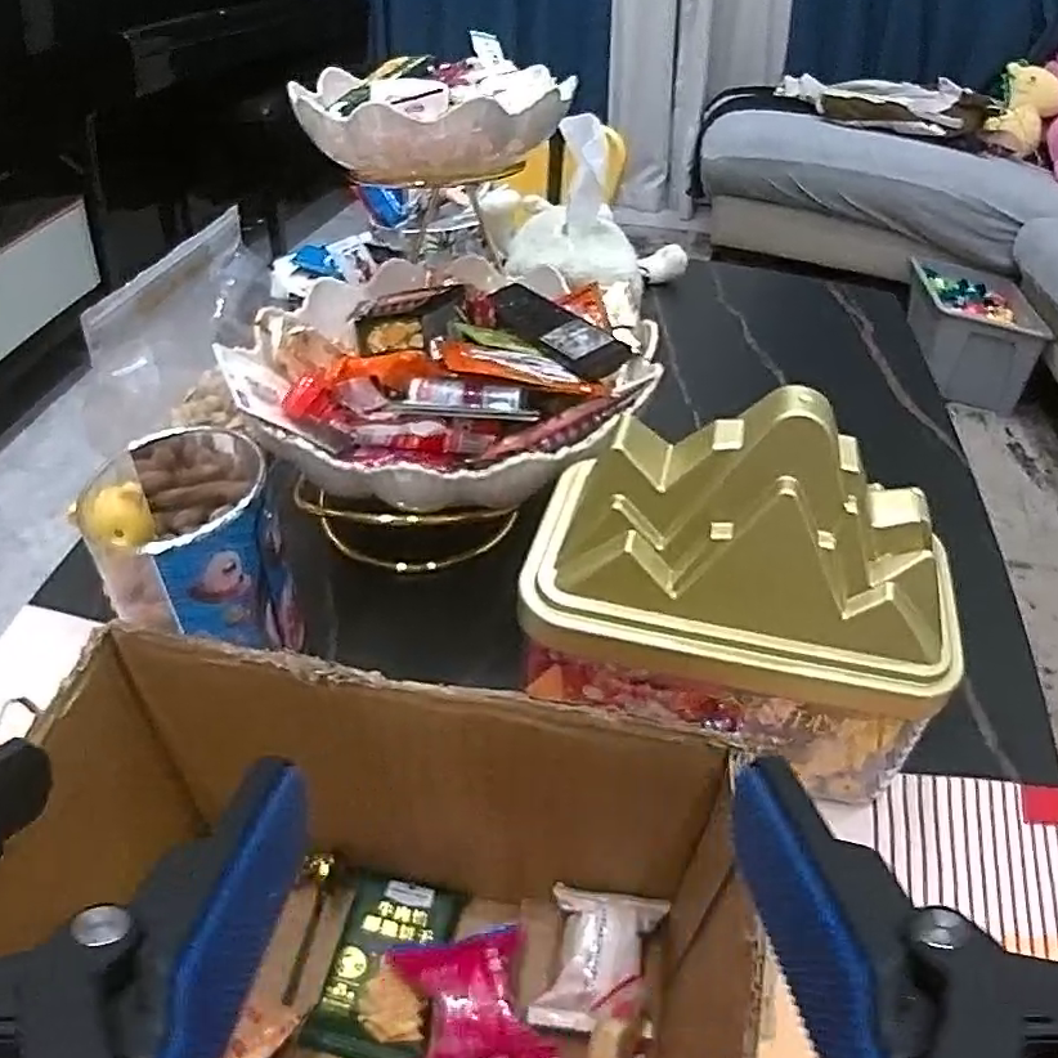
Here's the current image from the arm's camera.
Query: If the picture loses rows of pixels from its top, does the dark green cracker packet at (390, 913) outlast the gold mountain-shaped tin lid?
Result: Yes.
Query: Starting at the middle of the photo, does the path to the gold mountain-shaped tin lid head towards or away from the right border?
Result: Towards.
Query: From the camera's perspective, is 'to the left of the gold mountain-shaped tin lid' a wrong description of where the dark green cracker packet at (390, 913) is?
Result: No.
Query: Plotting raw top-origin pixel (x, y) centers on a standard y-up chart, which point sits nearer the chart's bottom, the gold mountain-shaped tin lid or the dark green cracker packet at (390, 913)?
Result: The gold mountain-shaped tin lid.
